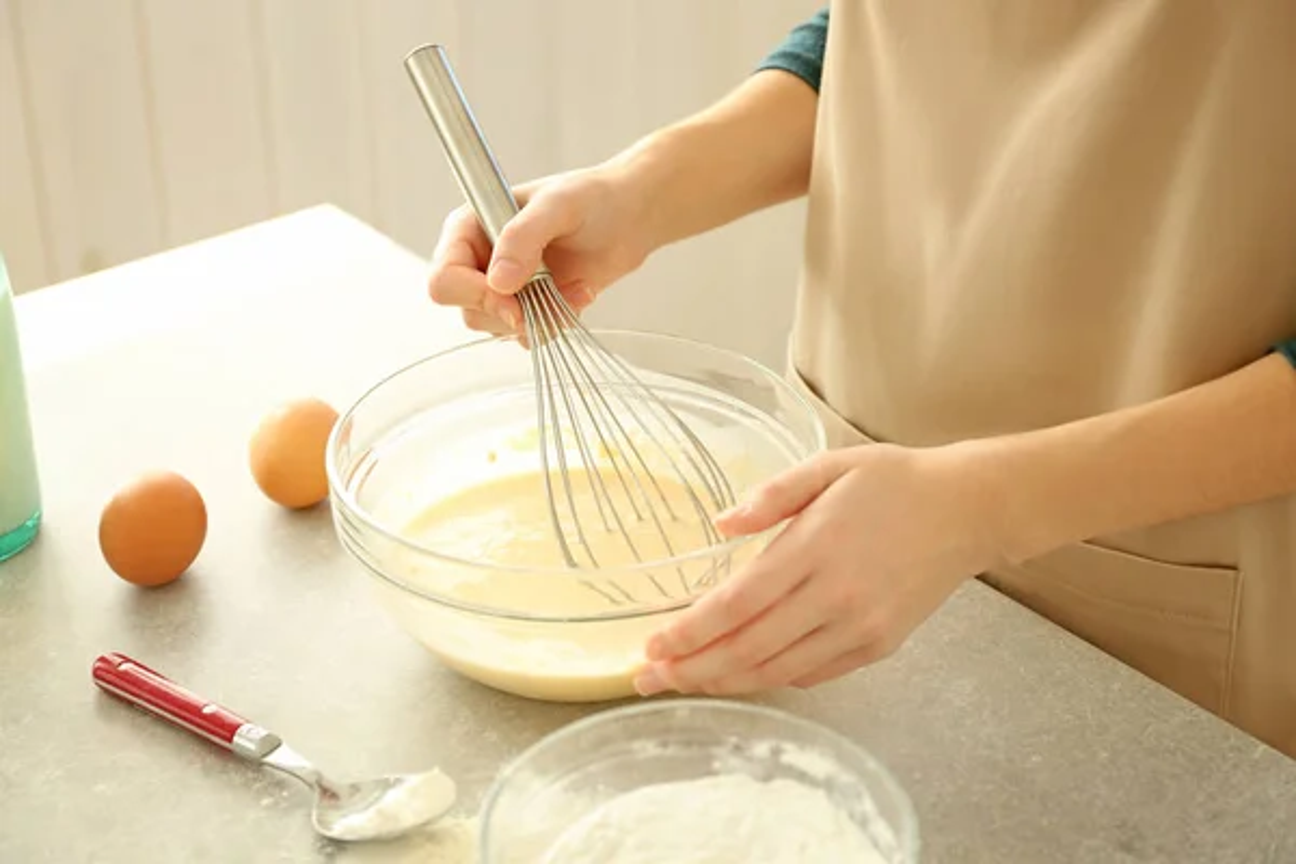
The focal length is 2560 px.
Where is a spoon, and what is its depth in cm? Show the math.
Pixel: (271, 750)
Opposite edges: (93, 668), (426, 824)
Apparent size = sqrt((426 - 93)^2 + (824 - 668)^2) = 368 px
True size ≈ 15.0 cm
Distance from the camera = focal length * true size / apparent size = 2560 * 15.0 / 368 = 104.3 cm
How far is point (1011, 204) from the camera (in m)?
1.22
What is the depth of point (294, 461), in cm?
122.7
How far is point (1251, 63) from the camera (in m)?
1.12
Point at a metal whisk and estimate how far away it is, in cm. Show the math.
Pixel: (584, 392)
Opposite edges: (420, 50), (687, 590)
Apparent size = sqrt((687 - 420)^2 + (590 - 50)^2) = 602 px
True size ≈ 27.7 cm
Distance from the camera = focal length * true size / apparent size = 2560 * 27.7 / 602 = 117.8 cm
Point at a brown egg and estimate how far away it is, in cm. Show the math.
Pixel: (154, 528)
Opposite edges: (122, 577), (184, 478)
Apparent size = sqrt((184 - 122)^2 + (577 - 478)^2) = 117 px
True size ≈ 5.4 cm
Distance from the camera = focal length * true size / apparent size = 2560 * 5.4 / 117 = 118.2 cm
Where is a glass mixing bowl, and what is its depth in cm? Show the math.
Pixel: (500, 439)
Opposite edges: (353, 551), (824, 439)
Apparent size = sqrt((824 - 353)^2 + (551 - 439)^2) = 484 px
True size ≈ 22.6 cm
Distance from the camera = focal length * true size / apparent size = 2560 * 22.6 / 484 = 119.5 cm
